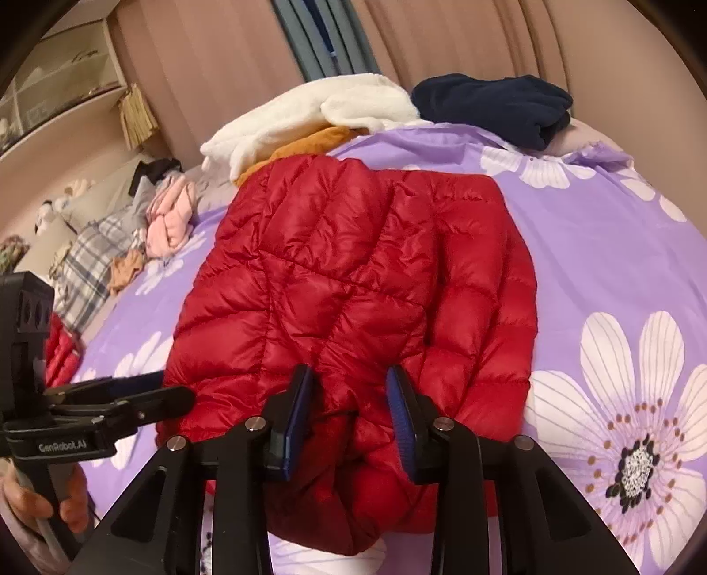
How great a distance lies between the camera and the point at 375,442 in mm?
113

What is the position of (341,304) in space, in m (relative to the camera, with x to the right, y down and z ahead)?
(-0.005, 0.000, 0.124)

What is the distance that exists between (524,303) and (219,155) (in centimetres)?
71.0

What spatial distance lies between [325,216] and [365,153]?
16.13 inches

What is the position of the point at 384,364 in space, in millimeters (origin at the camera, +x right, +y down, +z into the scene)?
(15, 28, 123)

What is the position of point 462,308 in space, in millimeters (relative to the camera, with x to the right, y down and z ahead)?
(54, 3, 126)

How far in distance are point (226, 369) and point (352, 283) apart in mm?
77

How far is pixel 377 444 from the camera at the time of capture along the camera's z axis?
11.3 centimetres

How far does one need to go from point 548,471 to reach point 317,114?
64.7 cm

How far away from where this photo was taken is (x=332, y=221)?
0.435 ft

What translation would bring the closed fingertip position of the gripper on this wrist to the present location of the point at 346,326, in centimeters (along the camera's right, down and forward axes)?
(-0.4, -2.6, -0.8)

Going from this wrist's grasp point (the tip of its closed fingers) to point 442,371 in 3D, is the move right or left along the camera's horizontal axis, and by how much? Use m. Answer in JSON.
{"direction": "right", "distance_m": 0.039}

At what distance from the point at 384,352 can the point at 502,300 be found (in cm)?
7.6

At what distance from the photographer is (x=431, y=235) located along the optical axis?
136 mm

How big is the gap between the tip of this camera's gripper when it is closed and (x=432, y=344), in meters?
0.04

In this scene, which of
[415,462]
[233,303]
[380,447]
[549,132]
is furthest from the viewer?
[549,132]

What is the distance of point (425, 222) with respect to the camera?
138 millimetres

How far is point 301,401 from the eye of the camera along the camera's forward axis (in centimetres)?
9.1

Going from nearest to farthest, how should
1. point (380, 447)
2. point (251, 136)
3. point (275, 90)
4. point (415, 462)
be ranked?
point (415, 462) → point (380, 447) → point (251, 136) → point (275, 90)

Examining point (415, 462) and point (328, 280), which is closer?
point (415, 462)

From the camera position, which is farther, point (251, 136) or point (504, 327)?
point (251, 136)

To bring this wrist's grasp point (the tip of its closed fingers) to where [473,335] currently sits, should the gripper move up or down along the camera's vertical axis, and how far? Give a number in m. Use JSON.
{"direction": "up", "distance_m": 0.021}

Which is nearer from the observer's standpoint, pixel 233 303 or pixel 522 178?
pixel 233 303

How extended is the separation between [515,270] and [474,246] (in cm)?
3.8

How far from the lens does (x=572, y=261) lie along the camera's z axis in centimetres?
19.5

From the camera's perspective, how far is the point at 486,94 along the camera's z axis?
13.11 inches

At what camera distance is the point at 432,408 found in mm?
86
